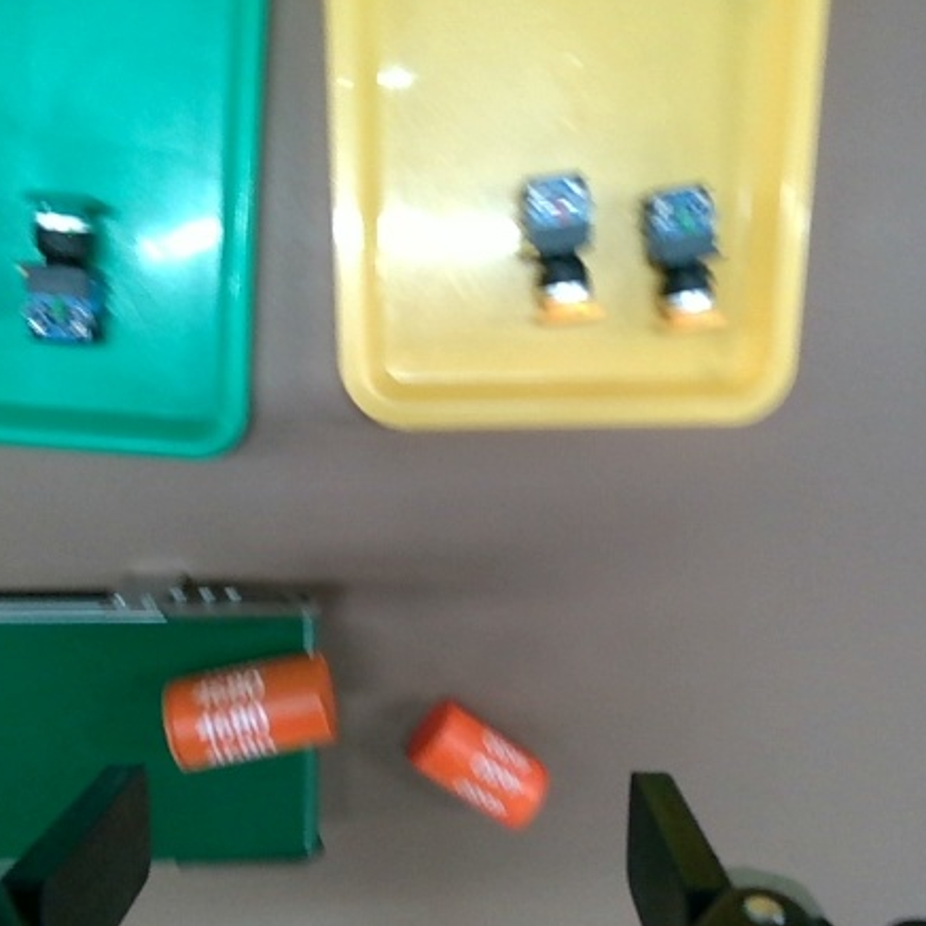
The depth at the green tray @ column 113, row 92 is 0.442 m.
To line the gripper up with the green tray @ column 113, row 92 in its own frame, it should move 0.170 m left and 0.244 m up.
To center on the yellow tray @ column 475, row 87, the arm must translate right.
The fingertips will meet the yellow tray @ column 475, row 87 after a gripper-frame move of 0.028 m right, 0.251 m up and 0.325 m forward.
